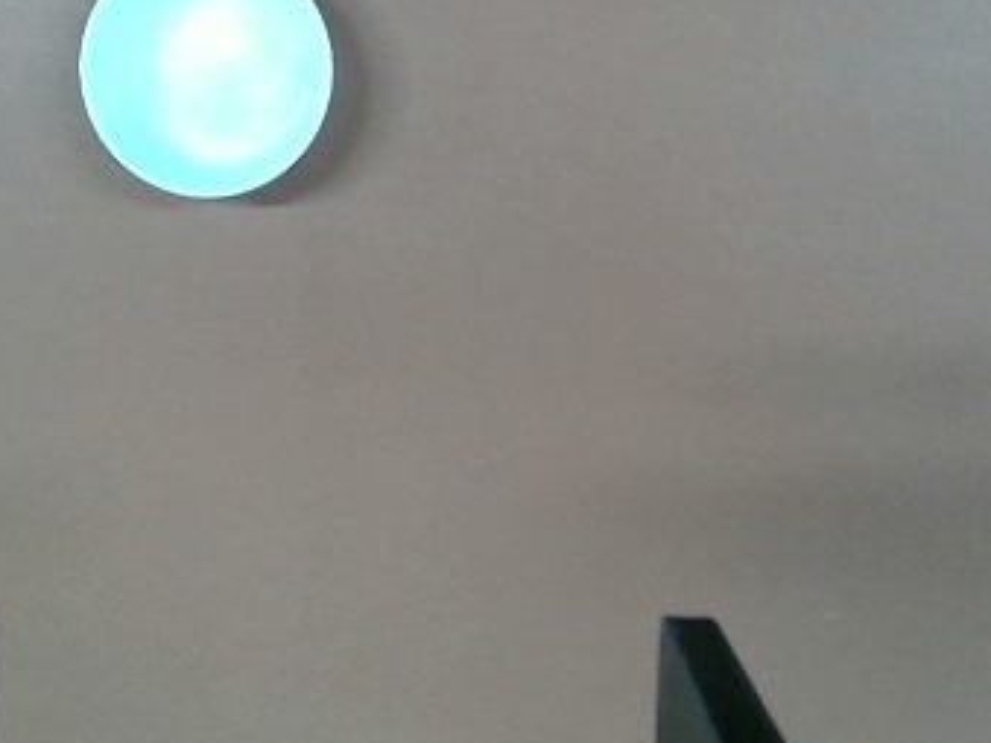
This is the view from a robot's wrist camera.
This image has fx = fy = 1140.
<question>how should u move the fingers to reach the light blue bowl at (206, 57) (side, height, depth)
A: left: 8.7 centimetres, up: 9.8 centimetres, forward: 41.3 centimetres
B: right: 8.7 centimetres, down: 9.8 centimetres, forward: 41.3 centimetres
C: right: 8.7 centimetres, up: 9.8 centimetres, forward: 41.3 centimetres
D: left: 8.7 centimetres, down: 9.8 centimetres, forward: 41.3 centimetres</question>
<answer>A</answer>
